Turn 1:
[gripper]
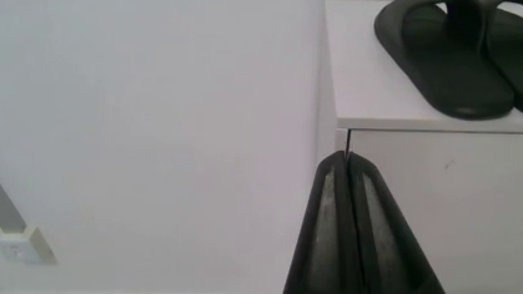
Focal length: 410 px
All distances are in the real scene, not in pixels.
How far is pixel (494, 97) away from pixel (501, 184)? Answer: Around 90 mm.
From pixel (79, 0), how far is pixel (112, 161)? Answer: Around 279 mm.
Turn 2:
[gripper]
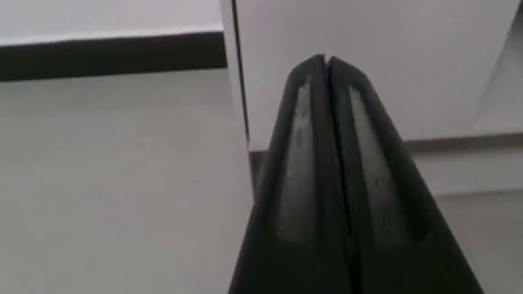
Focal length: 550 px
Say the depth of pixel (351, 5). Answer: Around 477 mm.
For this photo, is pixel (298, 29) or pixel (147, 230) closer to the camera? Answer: Pixel (298, 29).
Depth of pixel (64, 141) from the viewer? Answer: Around 829 mm.
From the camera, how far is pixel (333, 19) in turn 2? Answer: Around 487 mm.
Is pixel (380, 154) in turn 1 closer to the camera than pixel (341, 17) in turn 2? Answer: Yes.
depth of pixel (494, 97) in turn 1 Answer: Around 321 mm.
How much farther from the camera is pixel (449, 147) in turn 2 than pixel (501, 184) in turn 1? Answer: 416 mm.
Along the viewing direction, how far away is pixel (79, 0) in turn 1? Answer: Around 617 mm.
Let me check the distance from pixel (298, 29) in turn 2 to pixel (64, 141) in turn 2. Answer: Around 480 mm.
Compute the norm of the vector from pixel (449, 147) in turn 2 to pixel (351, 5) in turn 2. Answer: Around 374 mm.
